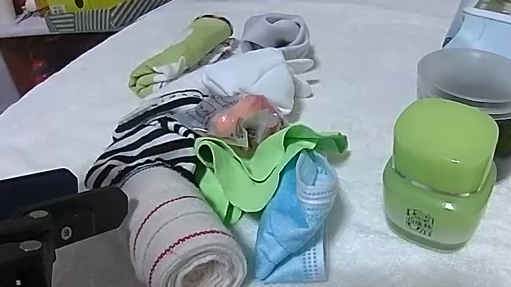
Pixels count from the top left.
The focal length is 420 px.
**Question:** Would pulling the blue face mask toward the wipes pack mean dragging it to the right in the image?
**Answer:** yes

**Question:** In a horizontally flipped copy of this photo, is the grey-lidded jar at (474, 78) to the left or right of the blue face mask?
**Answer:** left

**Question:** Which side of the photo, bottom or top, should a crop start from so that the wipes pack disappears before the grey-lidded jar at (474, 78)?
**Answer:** top

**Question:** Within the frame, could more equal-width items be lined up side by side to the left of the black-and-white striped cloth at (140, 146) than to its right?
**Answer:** no

